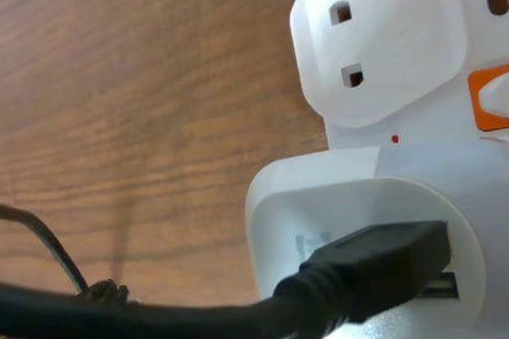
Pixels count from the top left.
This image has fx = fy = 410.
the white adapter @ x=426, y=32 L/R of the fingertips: Right.
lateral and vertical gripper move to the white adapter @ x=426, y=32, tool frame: 0.029 m right, 0.056 m up.
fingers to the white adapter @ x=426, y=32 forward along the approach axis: 0.038 m.
